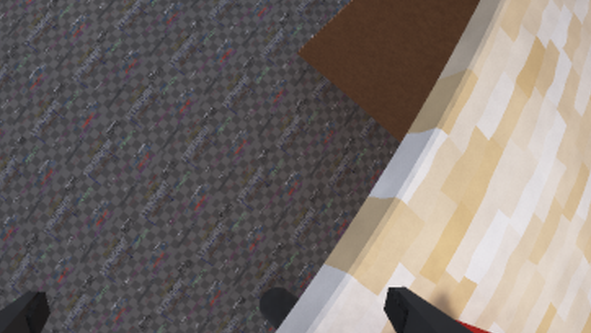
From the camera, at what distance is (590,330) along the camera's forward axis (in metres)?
0.23

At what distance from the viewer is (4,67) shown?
888mm

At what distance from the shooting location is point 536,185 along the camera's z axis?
0.22 m

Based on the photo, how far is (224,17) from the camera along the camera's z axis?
1.08 metres
